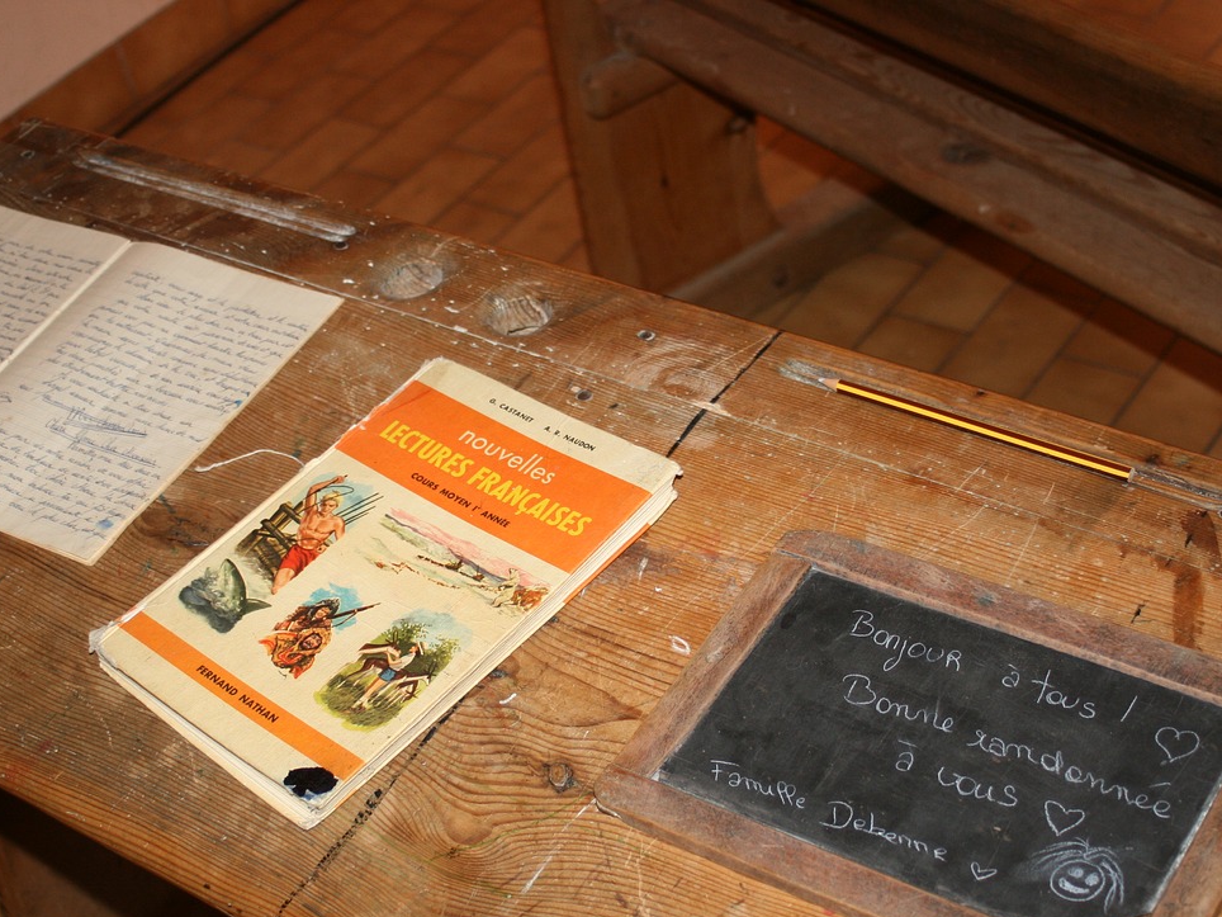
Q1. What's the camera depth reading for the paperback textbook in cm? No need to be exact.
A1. 92cm

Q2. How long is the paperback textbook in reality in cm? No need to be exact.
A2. 22cm

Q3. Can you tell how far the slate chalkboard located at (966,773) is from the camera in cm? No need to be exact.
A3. 81cm

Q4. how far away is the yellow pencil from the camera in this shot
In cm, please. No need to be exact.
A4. 92cm

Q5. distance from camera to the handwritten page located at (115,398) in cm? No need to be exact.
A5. 105cm

